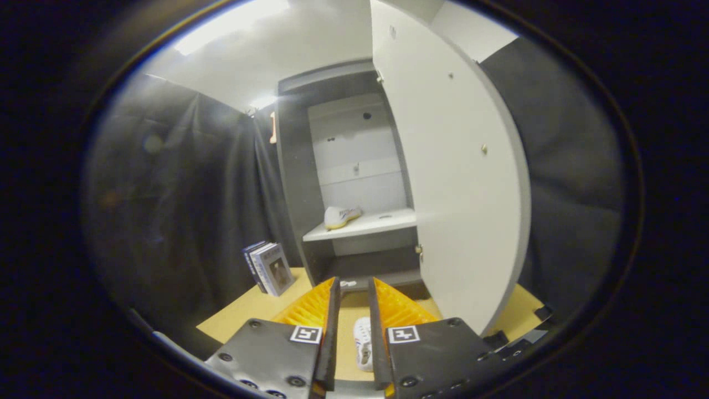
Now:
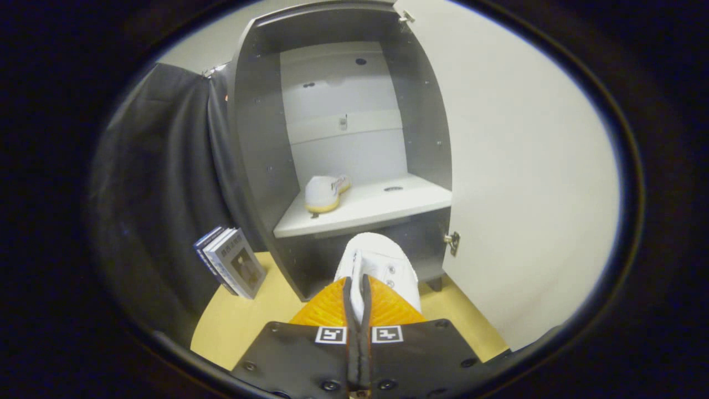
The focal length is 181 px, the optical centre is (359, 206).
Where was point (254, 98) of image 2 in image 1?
[292, 157]
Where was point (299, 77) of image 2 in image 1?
[324, 132]
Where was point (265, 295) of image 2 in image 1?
[288, 295]
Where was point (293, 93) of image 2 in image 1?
[321, 145]
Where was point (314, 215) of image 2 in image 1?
[329, 230]
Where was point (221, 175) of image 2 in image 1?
[267, 203]
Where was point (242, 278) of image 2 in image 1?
[275, 279]
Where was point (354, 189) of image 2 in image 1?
[361, 217]
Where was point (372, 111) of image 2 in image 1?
[377, 159]
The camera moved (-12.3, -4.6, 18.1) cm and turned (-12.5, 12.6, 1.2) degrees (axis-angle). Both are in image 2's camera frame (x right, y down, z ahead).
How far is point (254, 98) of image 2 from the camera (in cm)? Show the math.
Match in image 1: (292, 157)
Lens distortion: too large to triangulate
Depth by eye ≈ 23.0 cm
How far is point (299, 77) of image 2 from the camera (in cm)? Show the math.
Match in image 1: (324, 132)
Lens distortion: too large to triangulate
Depth by eye ≈ 39.0 cm
